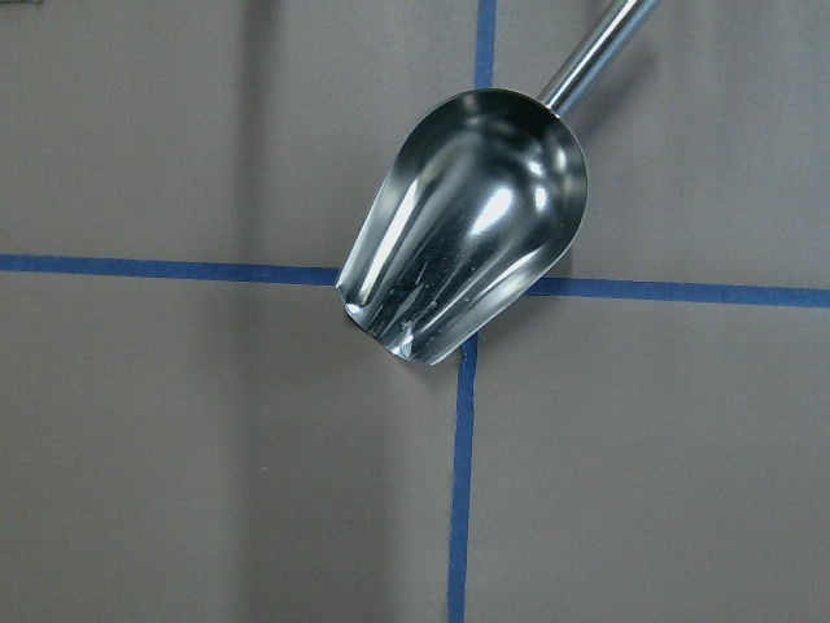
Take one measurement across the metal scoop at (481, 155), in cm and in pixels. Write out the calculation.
Physical size ≈ 9.2 cm
Edges: (417, 123), (584, 207)
Size in the image = √((584 − 417)² + (207 − 123)²) = 187 px
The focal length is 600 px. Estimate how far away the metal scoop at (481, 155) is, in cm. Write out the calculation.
Distance from the camera = focal length × physical size ÷ size in the image = 600 × 9.2 ÷ 187 = 29.5 cm
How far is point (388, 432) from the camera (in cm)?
34.0
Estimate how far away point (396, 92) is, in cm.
33.9
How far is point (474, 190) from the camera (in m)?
0.31
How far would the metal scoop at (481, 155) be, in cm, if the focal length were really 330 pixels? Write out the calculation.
Distance from the camera = focal length × physical size ÷ size in the image = 330 × 9.2 ÷ 187 = 16.2 cm
